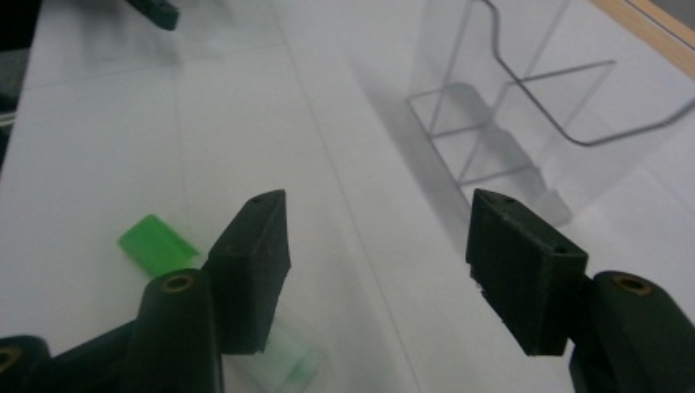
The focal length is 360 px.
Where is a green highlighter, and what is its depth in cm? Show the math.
Location: (153, 244)
Edges: (141, 268), (172, 232)
Size in pixels = sqrt((172 - 141)**2 + (268 - 232)**2) = 48 px
Actual size ~ 2.4 cm
Depth = focal length * actual size / size in pixels = 360 * 2.4 / 48 = 18.0 cm
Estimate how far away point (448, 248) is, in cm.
19.7
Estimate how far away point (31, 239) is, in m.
0.20
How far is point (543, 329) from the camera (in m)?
0.07
